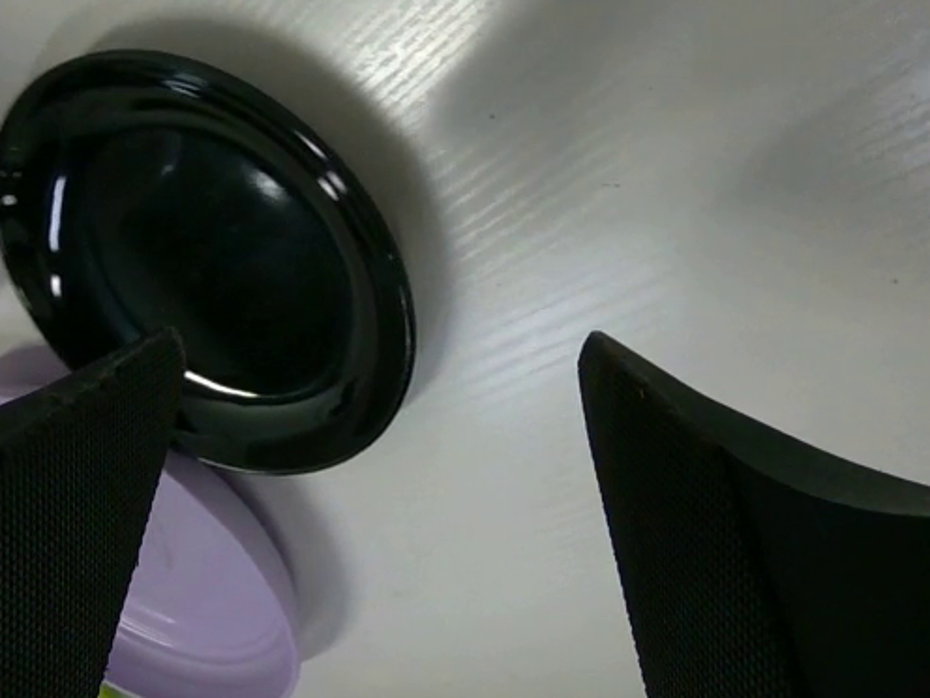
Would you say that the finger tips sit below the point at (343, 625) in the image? no
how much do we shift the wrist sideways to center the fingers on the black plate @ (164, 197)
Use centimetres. left 7.0
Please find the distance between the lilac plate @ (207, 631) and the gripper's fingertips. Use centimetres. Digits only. 28.7
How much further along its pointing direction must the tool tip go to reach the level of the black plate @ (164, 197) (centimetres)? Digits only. 7.6
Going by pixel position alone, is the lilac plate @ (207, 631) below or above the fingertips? below
